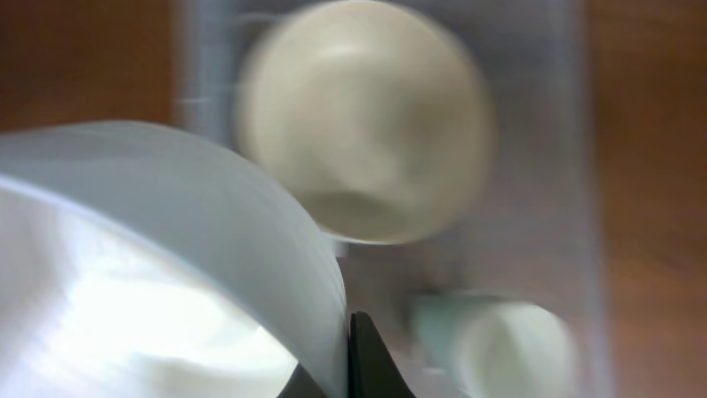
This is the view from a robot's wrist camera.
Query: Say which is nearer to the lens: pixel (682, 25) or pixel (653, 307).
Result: Should be pixel (653, 307).
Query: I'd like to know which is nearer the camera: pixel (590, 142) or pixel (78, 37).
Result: Pixel (78, 37) sits closer.
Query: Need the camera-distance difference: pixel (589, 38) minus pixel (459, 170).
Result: Around 6.2 inches deeper.
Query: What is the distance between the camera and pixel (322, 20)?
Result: The depth is 12.1 inches.
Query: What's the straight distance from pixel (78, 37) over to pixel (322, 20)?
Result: It's about 8.7 inches.
